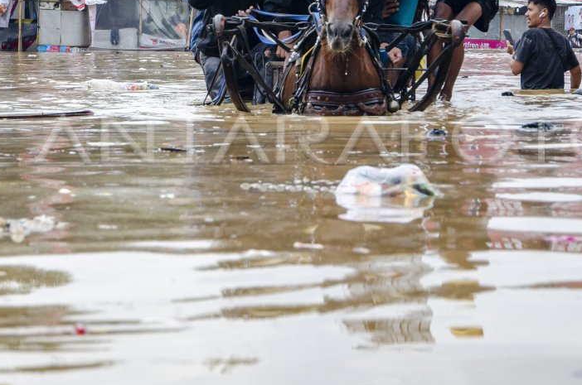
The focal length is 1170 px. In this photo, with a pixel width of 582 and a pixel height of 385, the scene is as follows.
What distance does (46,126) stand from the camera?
743 cm

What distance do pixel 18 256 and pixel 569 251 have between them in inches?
58.3

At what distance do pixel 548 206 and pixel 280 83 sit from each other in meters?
4.55

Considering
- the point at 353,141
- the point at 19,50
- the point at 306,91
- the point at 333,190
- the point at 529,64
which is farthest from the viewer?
the point at 19,50

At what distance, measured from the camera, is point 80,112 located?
8.43 m

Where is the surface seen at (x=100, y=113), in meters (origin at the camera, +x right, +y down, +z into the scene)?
(-1.43, -0.60, 8.81)

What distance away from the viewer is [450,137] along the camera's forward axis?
22.2ft

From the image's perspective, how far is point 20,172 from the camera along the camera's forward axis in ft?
16.3

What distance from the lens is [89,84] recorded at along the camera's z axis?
13005 millimetres

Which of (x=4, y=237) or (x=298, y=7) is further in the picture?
(x=298, y=7)

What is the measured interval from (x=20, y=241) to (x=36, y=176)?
4.94ft

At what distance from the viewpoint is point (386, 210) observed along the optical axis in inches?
153

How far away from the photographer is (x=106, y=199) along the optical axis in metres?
4.18

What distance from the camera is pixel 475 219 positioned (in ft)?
12.3

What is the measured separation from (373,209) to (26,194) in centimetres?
129

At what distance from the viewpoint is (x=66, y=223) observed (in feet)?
11.9

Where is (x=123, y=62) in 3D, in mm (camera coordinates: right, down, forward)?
(-3327, -2581, 23223)

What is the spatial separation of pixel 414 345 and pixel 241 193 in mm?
2160

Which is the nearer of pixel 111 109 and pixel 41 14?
pixel 111 109

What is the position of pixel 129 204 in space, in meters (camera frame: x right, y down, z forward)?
(-0.56, 0.04, 4.06)

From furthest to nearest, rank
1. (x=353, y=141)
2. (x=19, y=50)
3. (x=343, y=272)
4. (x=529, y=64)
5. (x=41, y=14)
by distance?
1. (x=41, y=14)
2. (x=19, y=50)
3. (x=529, y=64)
4. (x=353, y=141)
5. (x=343, y=272)

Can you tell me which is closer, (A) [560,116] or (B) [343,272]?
(B) [343,272]

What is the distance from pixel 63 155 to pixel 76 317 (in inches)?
128
